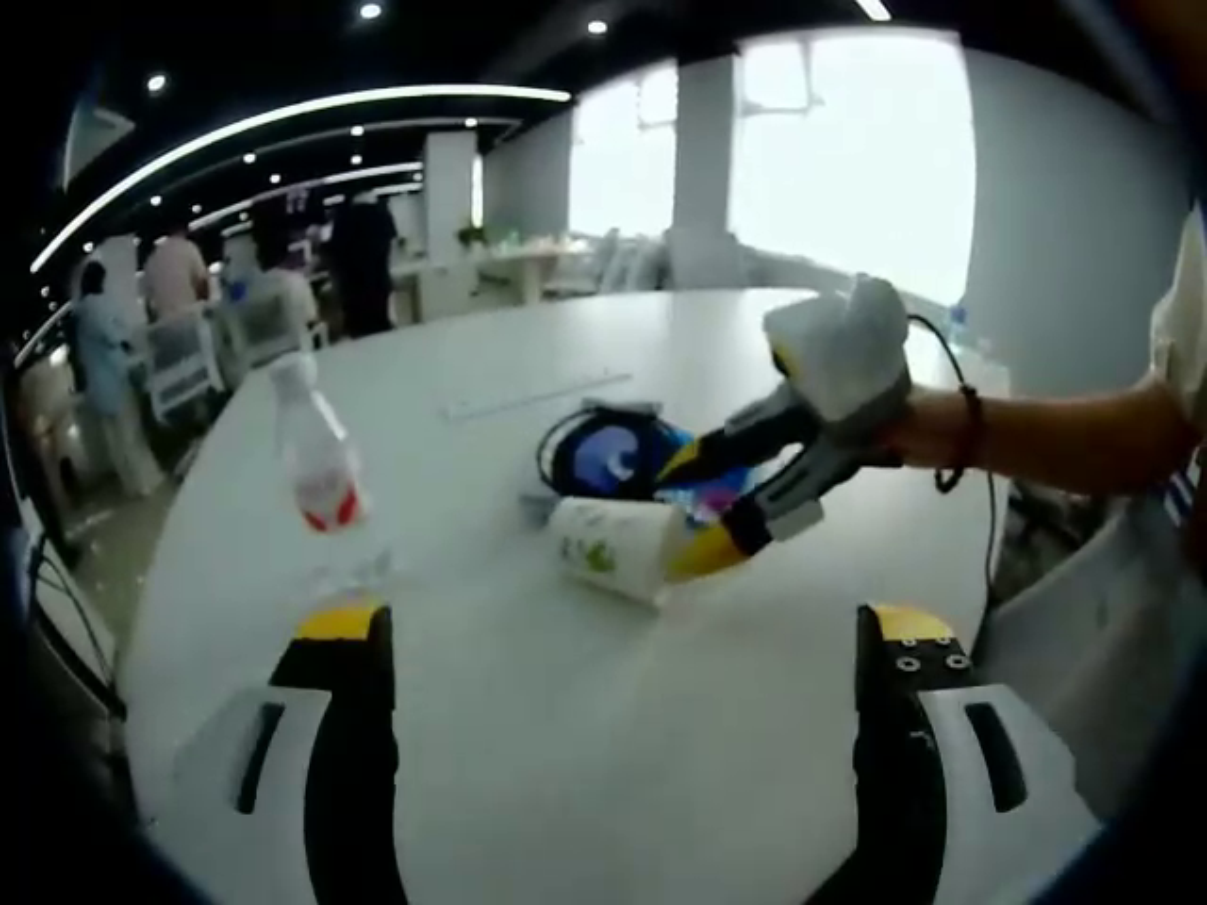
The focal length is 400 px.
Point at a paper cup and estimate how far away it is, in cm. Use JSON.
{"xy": [610, 542], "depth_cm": 24.3}
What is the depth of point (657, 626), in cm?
24.1
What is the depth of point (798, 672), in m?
0.205
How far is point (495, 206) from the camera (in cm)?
527.9
